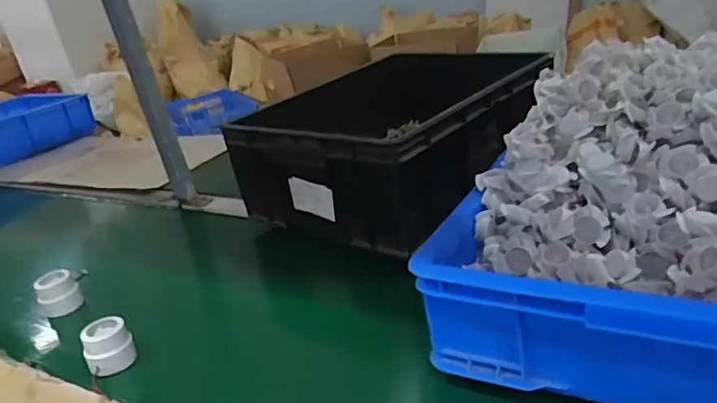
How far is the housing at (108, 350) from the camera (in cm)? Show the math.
Edge pixels: (97, 319), (117, 373)
Real size ≈ 6.7 cm
Size in pixels = √((117 − 97)² + (373 − 319)²) = 58 px
Focal length ≈ 560 px
Depth = focal length × real size ÷ size in pixels = 560 × 6.7 ÷ 58 = 64.7 cm
